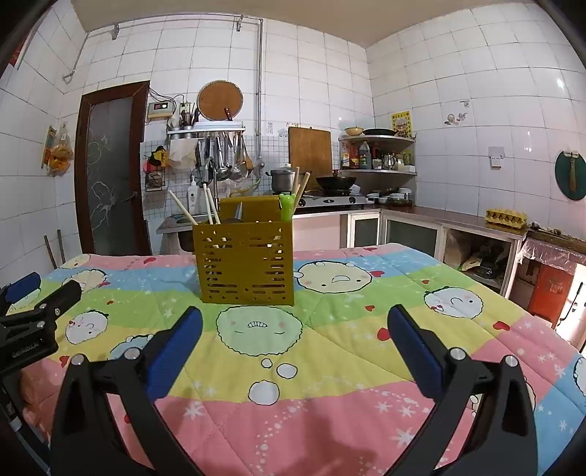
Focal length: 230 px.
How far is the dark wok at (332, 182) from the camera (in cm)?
178.9
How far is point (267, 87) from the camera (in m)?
1.615
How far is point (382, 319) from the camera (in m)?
0.271
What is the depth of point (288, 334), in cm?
26.6
